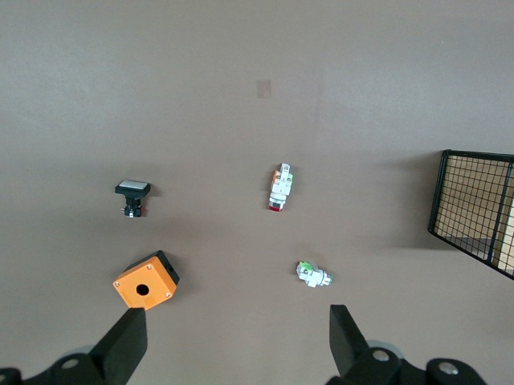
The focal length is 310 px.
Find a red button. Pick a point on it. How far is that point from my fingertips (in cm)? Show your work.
Where the fingertips would meet: pixel (240, 313), depth ≈ 16.4 cm
Red button: pixel (279, 187), depth ≈ 52.6 cm
Ahead = object depth − fingertip depth = 52.6 − 16.4 = 36.2 cm
Right of the fingertips ≈ 4.3 cm
Down from the fingertips ≈ -7.7 cm
Total distance = √(ahead² + right² + down²) = √(36.2² + 4.3² + (-7.7)²) = 37.3 cm
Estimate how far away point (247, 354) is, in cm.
63.2
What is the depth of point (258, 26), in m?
0.503
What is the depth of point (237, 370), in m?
0.640
